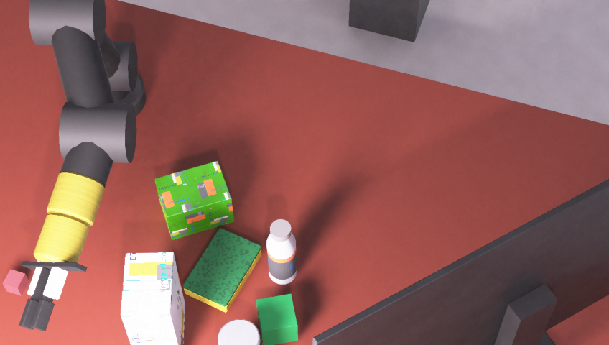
What's the camera's distance to the box seen at (194, 200)? 1.59 metres
Find the depth of the point at (19, 231). 1.64 metres
Using depth, how far is the box seen at (194, 200) from the block seen at (16, 282)? 0.29 metres
